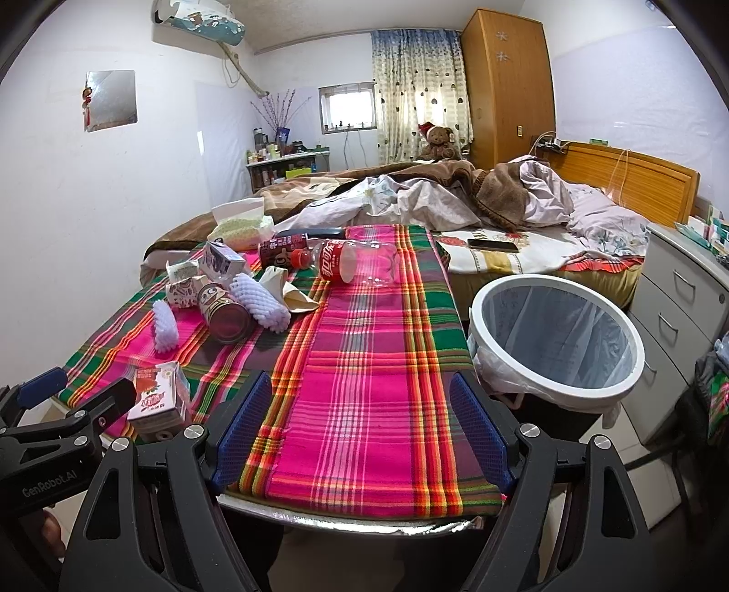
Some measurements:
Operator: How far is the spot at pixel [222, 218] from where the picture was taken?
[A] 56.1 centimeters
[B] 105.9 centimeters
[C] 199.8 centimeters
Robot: [A]
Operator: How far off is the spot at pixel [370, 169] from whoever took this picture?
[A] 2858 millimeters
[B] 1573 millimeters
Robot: [B]
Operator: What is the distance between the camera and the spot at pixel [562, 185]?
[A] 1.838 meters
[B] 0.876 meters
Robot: [B]
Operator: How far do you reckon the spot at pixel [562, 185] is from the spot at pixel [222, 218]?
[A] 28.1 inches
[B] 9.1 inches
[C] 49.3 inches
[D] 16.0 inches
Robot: [C]
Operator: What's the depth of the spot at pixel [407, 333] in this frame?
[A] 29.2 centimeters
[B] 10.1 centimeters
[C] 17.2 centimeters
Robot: [A]
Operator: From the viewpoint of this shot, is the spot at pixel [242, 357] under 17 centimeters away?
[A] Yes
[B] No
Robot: [B]
